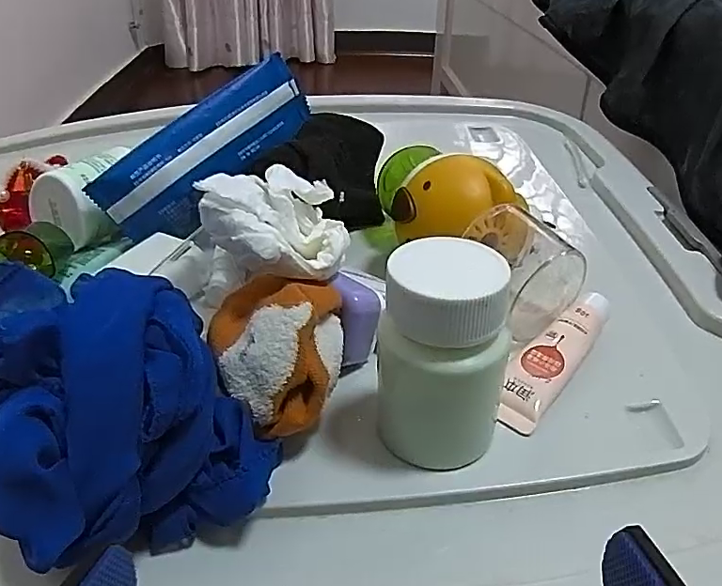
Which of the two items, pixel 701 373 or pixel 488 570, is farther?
pixel 701 373

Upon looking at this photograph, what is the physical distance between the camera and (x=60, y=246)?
0.843ft

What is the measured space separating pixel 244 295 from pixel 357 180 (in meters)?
0.135

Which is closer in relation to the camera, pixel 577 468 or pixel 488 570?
pixel 488 570

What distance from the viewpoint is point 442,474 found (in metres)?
0.189

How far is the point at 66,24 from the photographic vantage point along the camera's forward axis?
1.273 meters

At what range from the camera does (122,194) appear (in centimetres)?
26.5

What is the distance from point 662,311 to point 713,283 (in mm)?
43

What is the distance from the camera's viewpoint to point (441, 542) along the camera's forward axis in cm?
16.9

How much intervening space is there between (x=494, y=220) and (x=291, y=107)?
0.447 feet

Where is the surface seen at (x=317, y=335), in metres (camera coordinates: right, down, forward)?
(-0.014, 0.014, 0.190)

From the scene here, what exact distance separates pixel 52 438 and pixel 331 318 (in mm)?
101

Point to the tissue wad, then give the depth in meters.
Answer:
(274,223), 0.197 meters

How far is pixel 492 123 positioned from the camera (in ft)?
1.494

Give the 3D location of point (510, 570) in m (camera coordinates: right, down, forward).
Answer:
(0.047, 0.085, 0.159)

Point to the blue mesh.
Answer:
[108,414]

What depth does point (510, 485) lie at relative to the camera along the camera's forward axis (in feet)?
0.605

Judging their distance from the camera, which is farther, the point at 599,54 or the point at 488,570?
the point at 599,54

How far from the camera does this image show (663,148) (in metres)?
0.421
